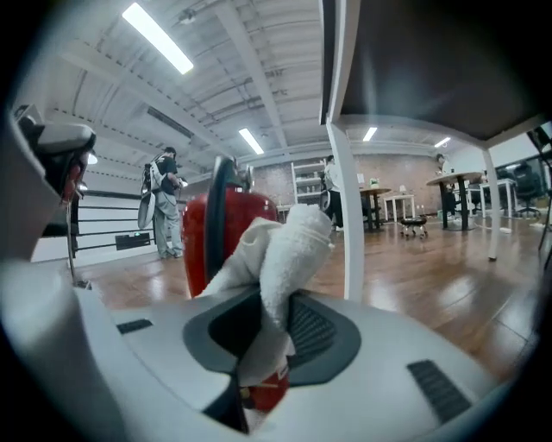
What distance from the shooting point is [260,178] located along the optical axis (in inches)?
183.85

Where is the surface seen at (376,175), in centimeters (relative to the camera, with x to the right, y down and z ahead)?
(348.8, -152.1, 378.5)

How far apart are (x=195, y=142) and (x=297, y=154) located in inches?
135.36

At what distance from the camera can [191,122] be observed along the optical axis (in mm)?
2348

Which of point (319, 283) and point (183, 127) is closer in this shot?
point (319, 283)

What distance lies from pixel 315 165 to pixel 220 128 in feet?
9.559

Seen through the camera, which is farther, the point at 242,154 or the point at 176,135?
the point at 242,154

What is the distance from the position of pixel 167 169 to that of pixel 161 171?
95 mm

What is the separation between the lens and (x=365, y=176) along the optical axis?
387.9cm

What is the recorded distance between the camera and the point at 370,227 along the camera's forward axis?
2.163m

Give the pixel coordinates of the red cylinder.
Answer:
(209, 237)

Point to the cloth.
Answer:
(278, 251)

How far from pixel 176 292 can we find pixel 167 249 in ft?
4.117

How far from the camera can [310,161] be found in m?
4.304

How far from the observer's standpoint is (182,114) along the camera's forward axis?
6.777 feet

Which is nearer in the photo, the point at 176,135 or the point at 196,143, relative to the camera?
the point at 176,135

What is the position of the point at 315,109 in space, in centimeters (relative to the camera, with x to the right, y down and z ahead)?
(97.3, -276.6, 264.0)

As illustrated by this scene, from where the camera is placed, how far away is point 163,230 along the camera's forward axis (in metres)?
1.479

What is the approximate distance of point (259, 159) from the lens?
4.595 meters
